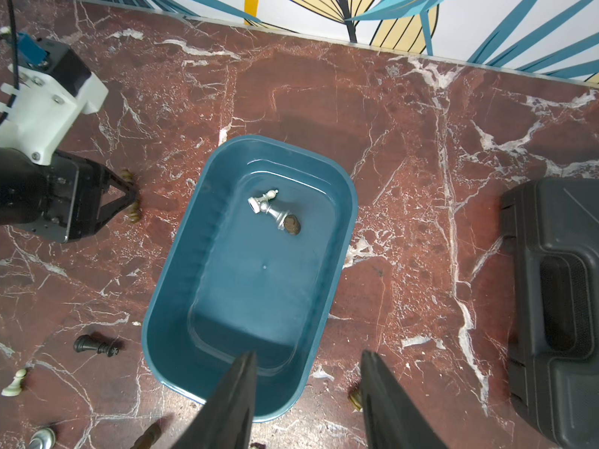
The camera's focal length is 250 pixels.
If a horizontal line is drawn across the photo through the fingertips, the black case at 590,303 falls above it.
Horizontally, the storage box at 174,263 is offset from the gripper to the left.
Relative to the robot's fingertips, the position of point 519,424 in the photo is lower.
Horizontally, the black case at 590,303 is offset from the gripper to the right.
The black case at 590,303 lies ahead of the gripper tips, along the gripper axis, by 11.8 centimeters.
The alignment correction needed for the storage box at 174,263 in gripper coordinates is 13.8 centimeters left and 6.7 centimeters down.
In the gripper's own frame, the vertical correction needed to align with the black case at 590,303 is 8.1 centimeters down.
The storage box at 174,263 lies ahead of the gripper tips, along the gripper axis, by 15.3 centimeters.
